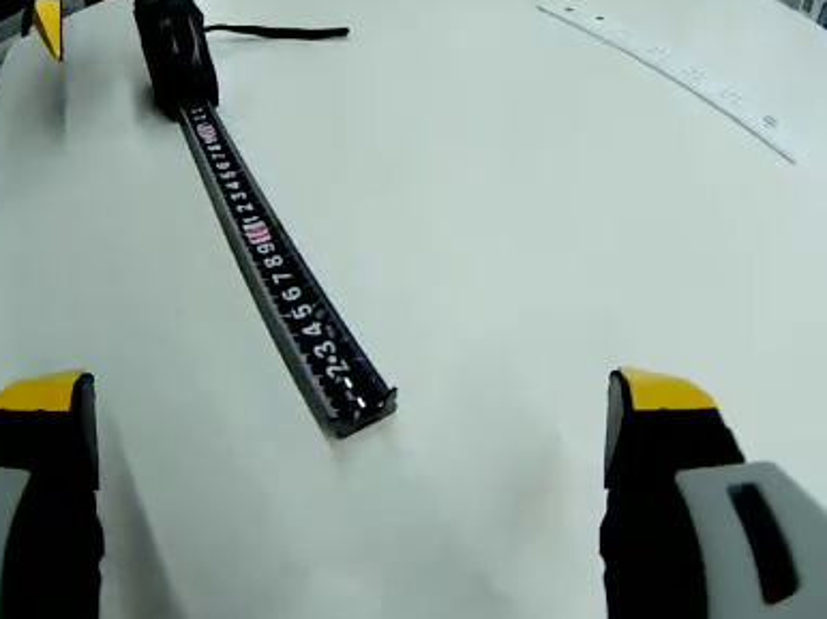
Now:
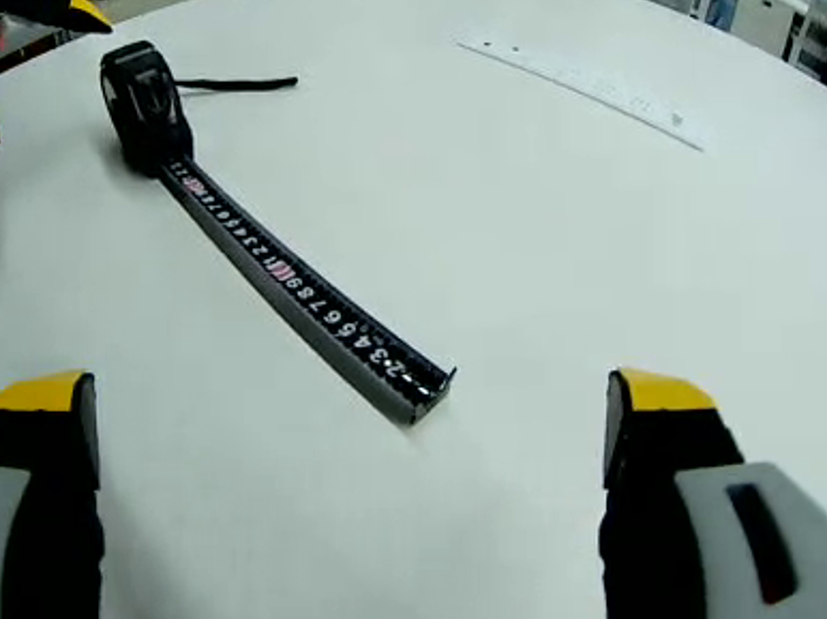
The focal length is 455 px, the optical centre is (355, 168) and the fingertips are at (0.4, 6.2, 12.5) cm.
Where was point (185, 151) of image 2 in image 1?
[208, 96]
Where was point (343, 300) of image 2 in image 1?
[309, 277]
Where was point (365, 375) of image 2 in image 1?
[301, 372]
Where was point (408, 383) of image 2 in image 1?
[346, 388]
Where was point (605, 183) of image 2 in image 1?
[674, 182]
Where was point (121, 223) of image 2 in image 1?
[137, 165]
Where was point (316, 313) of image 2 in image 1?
[275, 287]
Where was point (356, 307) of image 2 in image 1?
[319, 288]
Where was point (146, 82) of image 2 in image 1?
[167, 24]
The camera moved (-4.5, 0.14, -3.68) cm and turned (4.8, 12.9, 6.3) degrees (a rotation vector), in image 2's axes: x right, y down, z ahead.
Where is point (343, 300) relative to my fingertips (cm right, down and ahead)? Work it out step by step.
Match in image 1: (309, 277)
Lens distortion: small
Without the rotation = (309, 277) rotated by (-4.8, -12.9, -6.3) degrees = (215, 335)
Disparity in x = 215 − 343 = -128 px
Pixels from centre = 215 − 355 = -140 px
Depth = (focal length × move right − pixels from centre × move ahead) / disparity = (455 × (-4.5) − (-140) × (-3.68)) / (-128) = (-2047.5 − 515.2) / (-128) = -2562.7 / (-128) = 20.0 cm
Right of the camera ≈ -0.5 cm
Down from the camera ≈ 6.0 cm
From the fingertips = (right, down, depth) − fingertips = (-0.5, 6.0, 20.0) − (0.4, 6.2, 12.5) = (-0.9, -0.2, 7.5) cm
Would the fingertips close on that exact spot? no
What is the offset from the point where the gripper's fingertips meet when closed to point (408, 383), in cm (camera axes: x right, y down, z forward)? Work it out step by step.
Match in image 1: (346, 388)
Lens distortion: noticeable, but triangulation still works here
Without the rotation = (346, 388) rotated by (-4.8, -12.9, -6.3) degrees = (267, 449)
Disparity in x = 267 − 408 = -141 px
Pixels from centre = 267 − 355 = -88 px
Depth = (focal length × move right − pixels from centre × move ahead) / disparity = (455 × (-4.5) − (-88) × (-3.68)) / (-141) = (-2047.5 − 323.84) / (-141) = -2371.34 / (-141) = 16.8 cm
Right of the camera ≈ 2.1 cm
Down from the camera ≈ 8.7 cm
From the fingertips = (right, down, depth) − fingertips = (2.1, 8.7, 16.8) − (0.4, 6.2, 12.5) = (1.7, 2.5, 4.3) cm
Would the fingertips close on that exact spot? no
